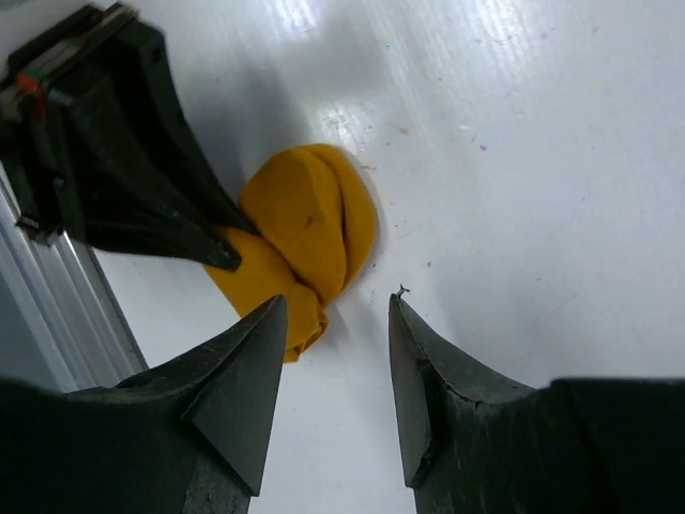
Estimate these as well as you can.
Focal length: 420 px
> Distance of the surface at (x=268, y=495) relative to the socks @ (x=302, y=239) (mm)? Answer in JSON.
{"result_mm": 207}
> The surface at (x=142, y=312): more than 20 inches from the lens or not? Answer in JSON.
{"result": false}
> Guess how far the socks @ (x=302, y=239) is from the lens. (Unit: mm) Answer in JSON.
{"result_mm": 241}
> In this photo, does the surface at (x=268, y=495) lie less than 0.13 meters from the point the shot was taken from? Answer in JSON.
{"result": false}
